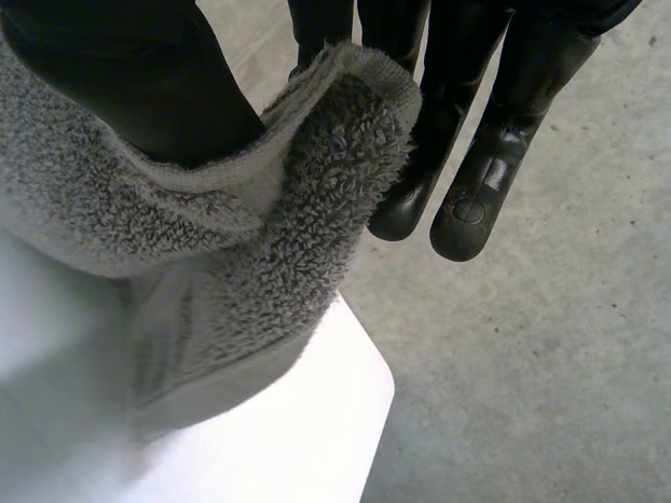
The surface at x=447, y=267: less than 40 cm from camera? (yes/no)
No.

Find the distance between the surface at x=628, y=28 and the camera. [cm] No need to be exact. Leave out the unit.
57

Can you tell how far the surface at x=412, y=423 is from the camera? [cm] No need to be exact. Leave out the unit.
84

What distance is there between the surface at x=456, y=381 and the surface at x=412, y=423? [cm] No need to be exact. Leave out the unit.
13

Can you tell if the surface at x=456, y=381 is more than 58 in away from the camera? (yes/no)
No.

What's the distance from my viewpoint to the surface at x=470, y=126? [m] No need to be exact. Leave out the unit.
0.66

